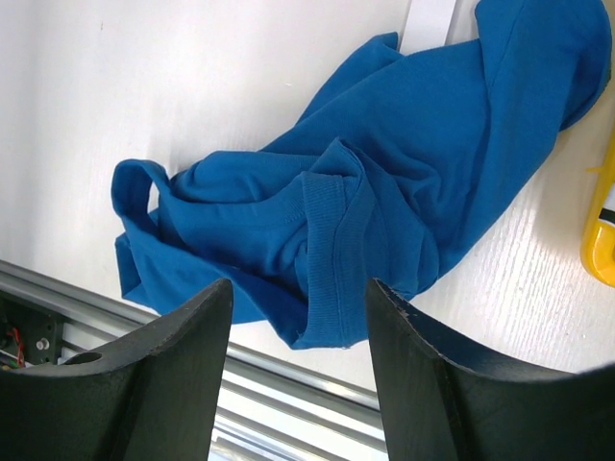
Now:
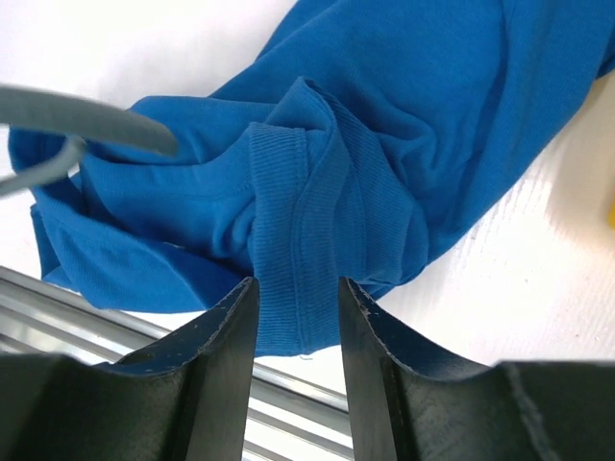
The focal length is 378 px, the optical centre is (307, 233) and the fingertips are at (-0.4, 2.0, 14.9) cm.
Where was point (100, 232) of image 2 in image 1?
[176, 257]
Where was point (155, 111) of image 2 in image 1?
[222, 162]
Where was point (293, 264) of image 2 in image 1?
[336, 274]
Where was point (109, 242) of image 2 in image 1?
[182, 264]
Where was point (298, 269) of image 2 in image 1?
[339, 278]
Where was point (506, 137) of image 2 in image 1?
[494, 176]
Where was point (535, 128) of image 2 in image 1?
[516, 169]
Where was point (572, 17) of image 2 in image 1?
[537, 88]
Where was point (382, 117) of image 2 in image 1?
[398, 164]
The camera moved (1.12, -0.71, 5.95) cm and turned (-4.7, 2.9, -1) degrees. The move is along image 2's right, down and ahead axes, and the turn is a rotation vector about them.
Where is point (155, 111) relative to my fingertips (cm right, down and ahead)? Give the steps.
In image 1: (222, 162)
Lens distortion: small
Without the rotation = (222, 162) rotated by (4.7, -2.9, 1) degrees = (201, 126)
Parallax in x = 201 - 155 = 46 px
Pixels from centre = 201 - 307 = -106 px
Depth = (focal length × move right - pixels from centre × move ahead) / parallax = (378 × 1.12 - (-106) × 5.95) / 46 = (423.36 - (-630.7)) / 46 = 1054.06 / 46 = 22.9 cm
Right of the camera = (x - centre x) × depth / focal length = (155 - 307) × 22.9 / 378 = -9.2 cm
Down from the camera = (y - centre y) × depth / focal length = (111 - 233) × 22.9 / 378 = -7.4 cm
Offset = (right, down, depth) - fingertips = (-9.2, -7.4, 22.9) - (-0.4, 2.0, 14.9) = (-8.8, -9.4, 8.0) cm
Between the fingers? no
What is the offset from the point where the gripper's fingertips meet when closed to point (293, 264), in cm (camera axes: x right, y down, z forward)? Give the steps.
In image 1: (336, 274)
Lens distortion: small
Without the rotation = (336, 274) rotated by (4.7, -2.9, 1) degrees = (316, 243)
Parallax in x = 316 - 293 = 23 px
Pixels from centre = 316 - 307 = 9 px
Depth = (focal length × move right - pixels from centre × move ahead) / parallax = (378 × 1.12 - 9 × 5.95) / 23 = (423.36 - 53.55) / 23 = 369.81 / 23 = 16.1 cm
Right of the camera = (x - centre x) × depth / focal length = (293 - 307) × 16.1 / 378 = -0.6 cm
Down from the camera = (y - centre y) × depth / focal length = (264 - 233) × 16.1 / 378 = 1.3 cm
Offset = (right, down, depth) - fingertips = (-0.6, 1.3, 16.1) - (-0.4, 2.0, 14.9) = (-0.2, -0.7, 1.2) cm
Between the fingers? maybe
